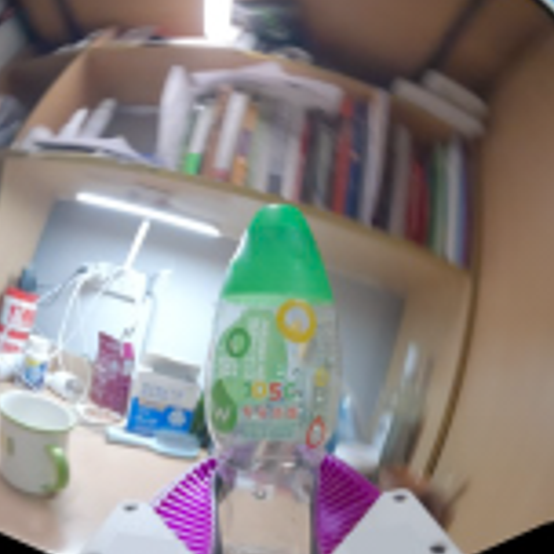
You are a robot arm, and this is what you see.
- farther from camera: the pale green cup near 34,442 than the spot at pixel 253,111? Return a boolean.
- false
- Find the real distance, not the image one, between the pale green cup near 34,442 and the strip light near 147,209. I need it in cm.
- 44.2 cm
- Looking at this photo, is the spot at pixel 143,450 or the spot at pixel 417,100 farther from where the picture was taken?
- the spot at pixel 417,100
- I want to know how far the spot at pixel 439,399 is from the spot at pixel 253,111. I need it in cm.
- 65.3 cm
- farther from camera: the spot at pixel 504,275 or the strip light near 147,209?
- the strip light near 147,209
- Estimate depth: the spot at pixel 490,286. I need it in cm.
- 49.1 cm
